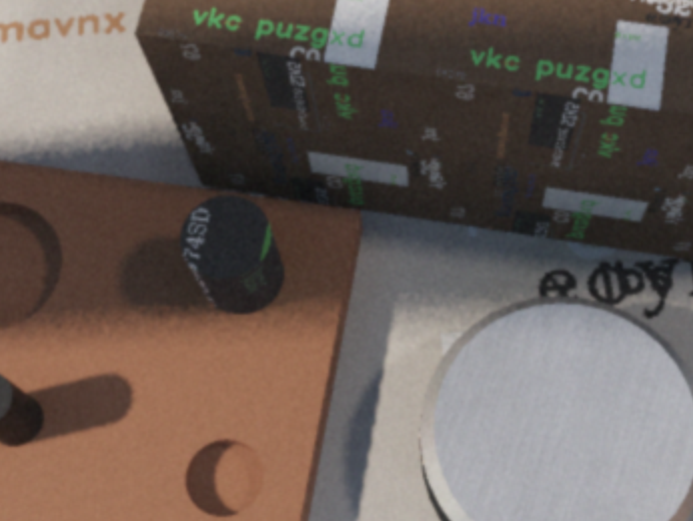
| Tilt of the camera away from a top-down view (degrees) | 23 deg |
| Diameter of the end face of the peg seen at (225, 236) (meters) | 0.027 m |
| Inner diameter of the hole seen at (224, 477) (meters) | 0.024 m |
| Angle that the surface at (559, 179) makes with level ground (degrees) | 90 deg |
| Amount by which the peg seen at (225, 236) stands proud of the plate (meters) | 0.031 m |
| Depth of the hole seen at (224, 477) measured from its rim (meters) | 0.007 m |
